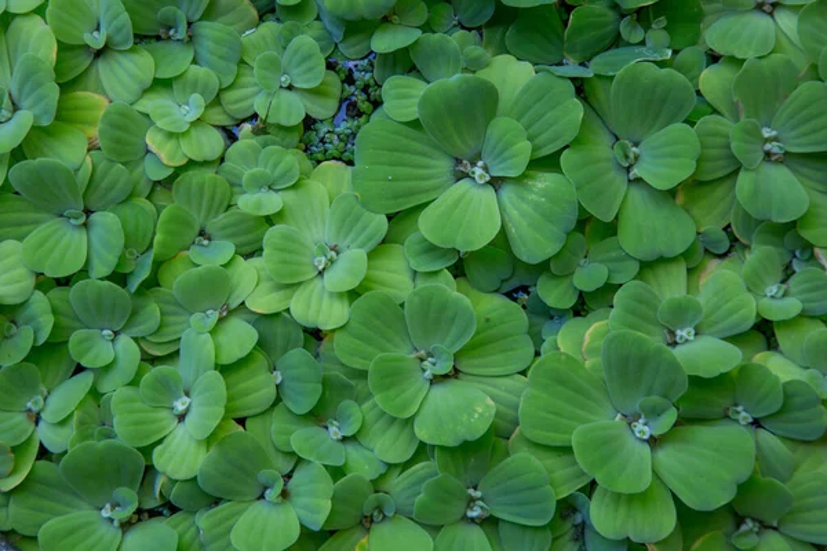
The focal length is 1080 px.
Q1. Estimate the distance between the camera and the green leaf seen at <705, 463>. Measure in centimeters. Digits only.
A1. 60.4

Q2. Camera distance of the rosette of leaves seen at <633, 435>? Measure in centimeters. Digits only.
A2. 61.8

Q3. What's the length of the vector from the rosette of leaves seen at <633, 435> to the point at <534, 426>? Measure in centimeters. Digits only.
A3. 5.7

